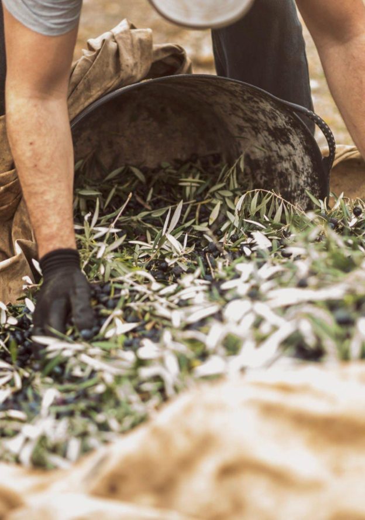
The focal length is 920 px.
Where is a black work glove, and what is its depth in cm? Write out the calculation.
Location: (62, 294)
Endpoints: (60, 332), (65, 249)
Apparent span = √((65 - 60)² + (332 - 249)²) = 83 px
Physical span ≈ 13.1 cm
Distance from the camera = focal length · physical span / apparent span = 920 · 13.1 / 83 = 145.2 cm
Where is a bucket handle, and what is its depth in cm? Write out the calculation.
Location: (323, 129)
Endpoints: (282, 99), (334, 157)
Apparent span = √((334 - 282)² + (157 - 99)²) = 78 px
Physical span ≈ 14.9 cm
Distance from the camera = focal length · physical span / apparent span = 920 · 14.9 / 78 = 175.7 cm
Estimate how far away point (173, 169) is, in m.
2.06
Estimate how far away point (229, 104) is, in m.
1.91
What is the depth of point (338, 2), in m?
1.62
